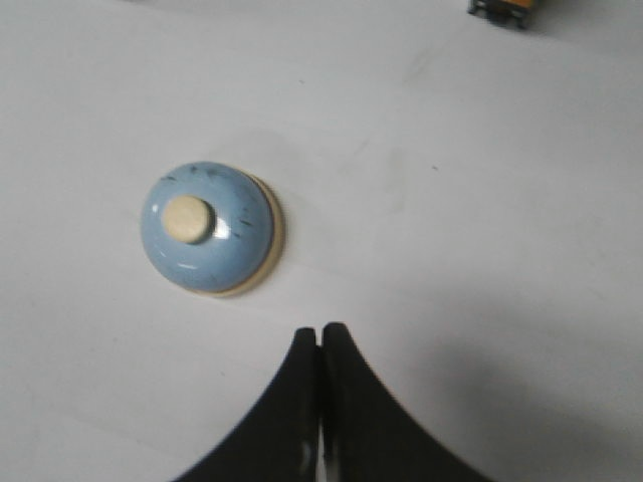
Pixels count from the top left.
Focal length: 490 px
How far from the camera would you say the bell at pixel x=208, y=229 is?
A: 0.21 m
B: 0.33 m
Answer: A
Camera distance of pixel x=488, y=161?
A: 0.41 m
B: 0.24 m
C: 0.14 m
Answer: B
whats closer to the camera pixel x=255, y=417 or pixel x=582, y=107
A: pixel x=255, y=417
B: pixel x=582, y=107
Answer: A
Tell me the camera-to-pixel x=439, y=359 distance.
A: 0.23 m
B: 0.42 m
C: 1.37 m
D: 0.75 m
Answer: A
